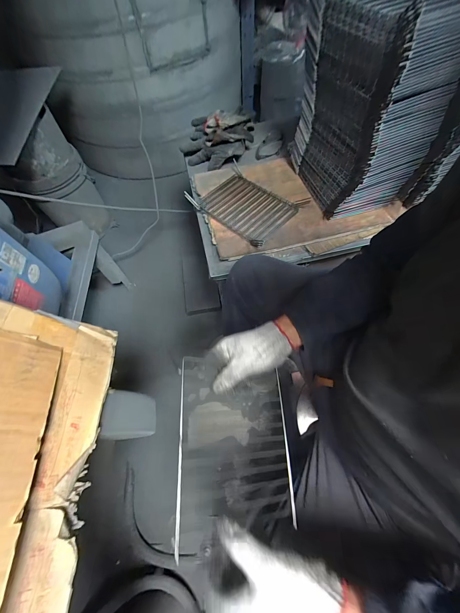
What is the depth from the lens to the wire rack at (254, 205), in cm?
75.7
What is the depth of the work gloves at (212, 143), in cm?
86.6
